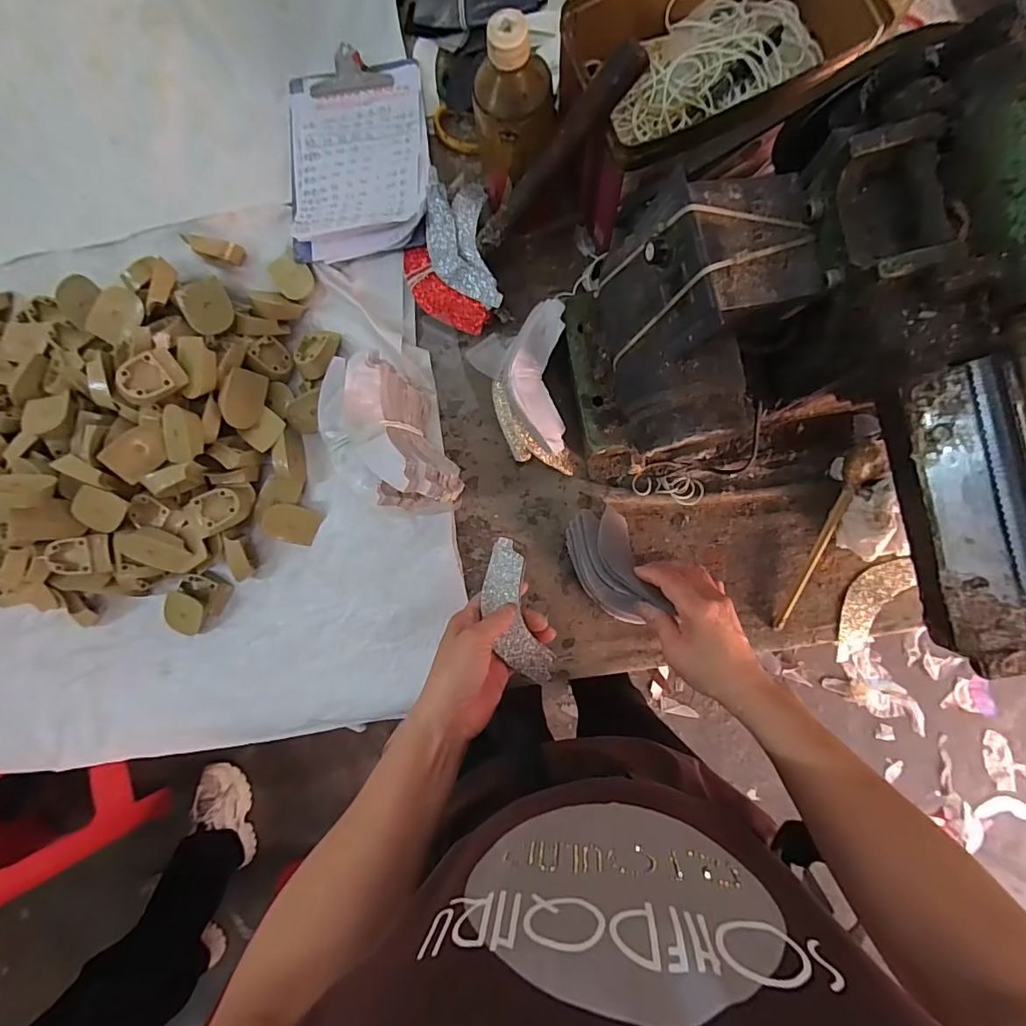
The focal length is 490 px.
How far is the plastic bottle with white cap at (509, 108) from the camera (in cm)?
43.9
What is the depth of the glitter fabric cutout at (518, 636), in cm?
43.0
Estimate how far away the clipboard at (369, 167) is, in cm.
52.6
